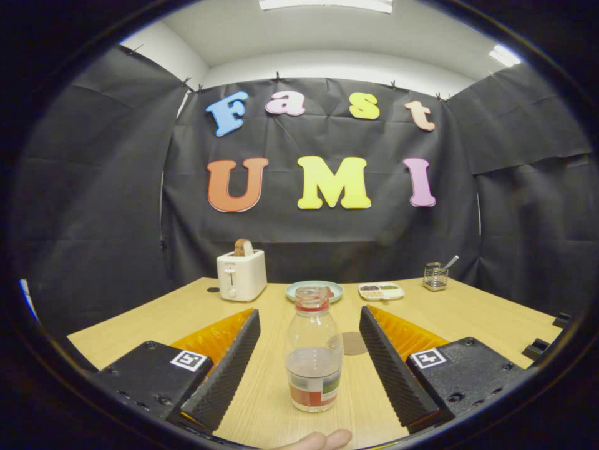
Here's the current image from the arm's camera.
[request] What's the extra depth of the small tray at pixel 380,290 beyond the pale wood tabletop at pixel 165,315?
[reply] 9.4 in
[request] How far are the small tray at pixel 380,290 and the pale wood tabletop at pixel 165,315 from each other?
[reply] 28.1 in
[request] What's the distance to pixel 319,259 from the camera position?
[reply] 35.0 in
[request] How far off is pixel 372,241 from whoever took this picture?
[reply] 34.6 in
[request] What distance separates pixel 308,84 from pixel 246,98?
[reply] 15.8 in
